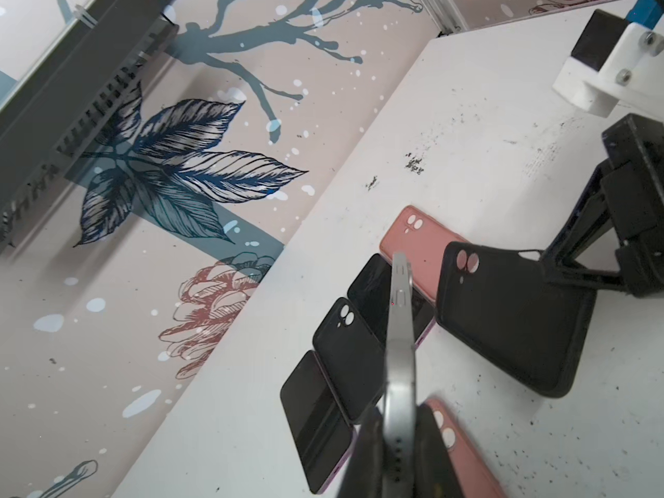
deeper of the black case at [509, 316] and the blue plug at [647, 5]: the black case
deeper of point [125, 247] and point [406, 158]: point [125, 247]
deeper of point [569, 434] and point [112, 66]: point [112, 66]
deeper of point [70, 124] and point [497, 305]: point [70, 124]
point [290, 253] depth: 70.0 cm
